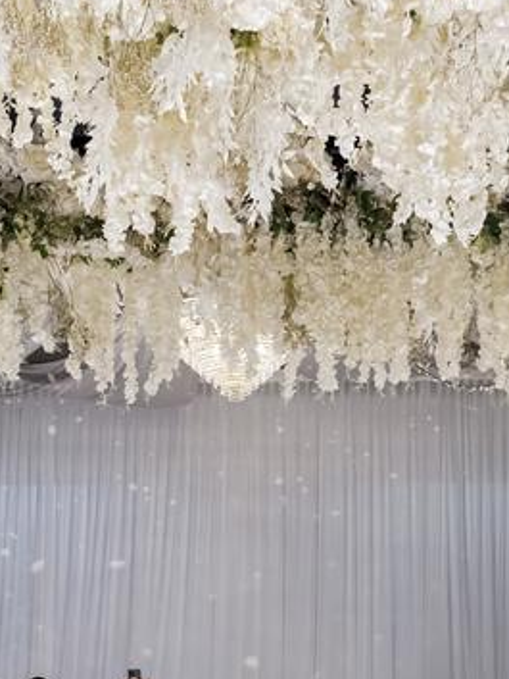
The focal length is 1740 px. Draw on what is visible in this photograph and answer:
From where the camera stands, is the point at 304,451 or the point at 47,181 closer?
the point at 47,181

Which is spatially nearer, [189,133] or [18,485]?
[189,133]

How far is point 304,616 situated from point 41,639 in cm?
137

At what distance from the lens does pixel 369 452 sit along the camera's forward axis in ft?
29.7

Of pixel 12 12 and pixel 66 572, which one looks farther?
pixel 66 572

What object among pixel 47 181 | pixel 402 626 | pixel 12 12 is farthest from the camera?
pixel 402 626

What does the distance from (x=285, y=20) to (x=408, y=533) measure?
21.3ft

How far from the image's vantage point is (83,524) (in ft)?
29.7

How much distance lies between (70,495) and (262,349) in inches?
165

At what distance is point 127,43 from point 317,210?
2.06m

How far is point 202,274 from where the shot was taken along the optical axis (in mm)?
4941

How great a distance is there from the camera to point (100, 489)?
29.8ft

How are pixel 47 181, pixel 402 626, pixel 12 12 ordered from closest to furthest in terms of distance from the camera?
pixel 12 12, pixel 47 181, pixel 402 626

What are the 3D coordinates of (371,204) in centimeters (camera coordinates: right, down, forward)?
(33, -37, 485)

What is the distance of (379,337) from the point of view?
5.06 metres

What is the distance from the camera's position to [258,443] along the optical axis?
907cm

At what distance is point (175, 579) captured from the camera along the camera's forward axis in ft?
29.6

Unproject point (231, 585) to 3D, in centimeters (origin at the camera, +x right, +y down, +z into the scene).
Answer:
(-12, 128, 900)

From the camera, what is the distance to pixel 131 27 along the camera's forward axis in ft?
8.57

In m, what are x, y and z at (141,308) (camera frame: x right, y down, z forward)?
(-0.33, -0.09, 5.11)

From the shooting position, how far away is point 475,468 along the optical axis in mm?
9020

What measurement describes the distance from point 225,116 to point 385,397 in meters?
6.26

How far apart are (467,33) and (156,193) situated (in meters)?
0.71
